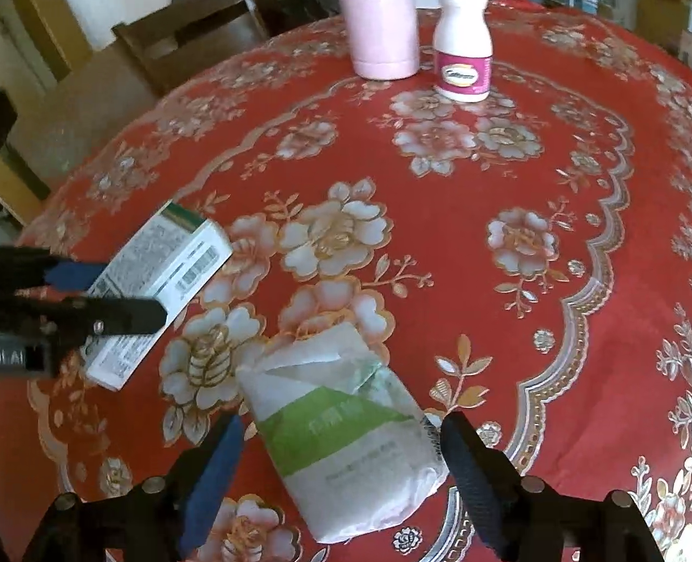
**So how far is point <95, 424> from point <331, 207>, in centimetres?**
The distance is about 18.6cm.

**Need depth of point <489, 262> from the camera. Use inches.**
Approximately 6.2in.

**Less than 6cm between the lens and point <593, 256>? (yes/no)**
No

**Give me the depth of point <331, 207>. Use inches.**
That's 7.5in.

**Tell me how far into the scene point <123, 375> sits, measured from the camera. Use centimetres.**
14.3cm from the camera.

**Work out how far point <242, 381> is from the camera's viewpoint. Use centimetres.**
Close to 12.1cm.

